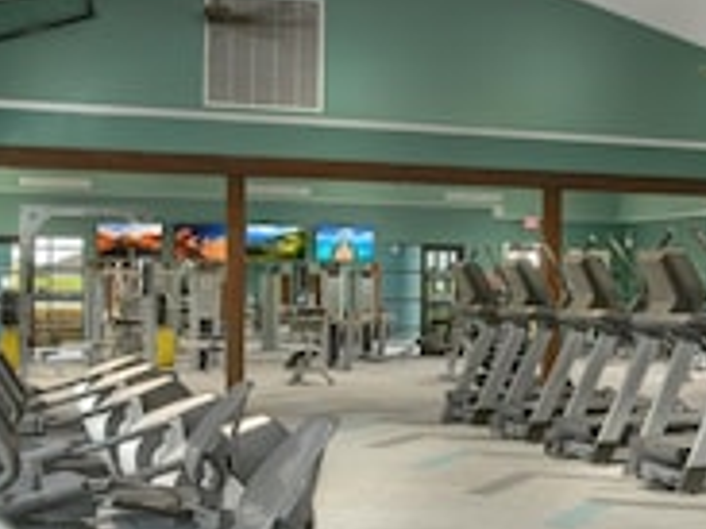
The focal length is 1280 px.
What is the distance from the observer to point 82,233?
23280 mm

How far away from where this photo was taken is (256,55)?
42.5ft

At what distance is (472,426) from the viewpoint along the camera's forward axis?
11246 millimetres

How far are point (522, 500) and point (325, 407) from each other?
218 inches

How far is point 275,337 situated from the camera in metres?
21.9

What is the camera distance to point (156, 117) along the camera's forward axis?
41.9 ft

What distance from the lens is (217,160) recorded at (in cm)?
1287

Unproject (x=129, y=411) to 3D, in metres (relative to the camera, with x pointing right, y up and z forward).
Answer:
(-1.14, -0.77, 6.79)

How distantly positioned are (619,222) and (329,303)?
713 cm

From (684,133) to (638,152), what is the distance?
59 cm

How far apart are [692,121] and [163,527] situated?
10043 mm

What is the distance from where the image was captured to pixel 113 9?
12.7 m

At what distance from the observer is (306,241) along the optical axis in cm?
2336

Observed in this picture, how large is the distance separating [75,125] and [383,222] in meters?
11.5

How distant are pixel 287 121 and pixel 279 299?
1036 cm

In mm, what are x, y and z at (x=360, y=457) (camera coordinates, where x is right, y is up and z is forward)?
(75, -1404, 9245)

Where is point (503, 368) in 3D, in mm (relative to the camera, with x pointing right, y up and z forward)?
(1383, -949, 11473)

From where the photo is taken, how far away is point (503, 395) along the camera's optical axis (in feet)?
37.1
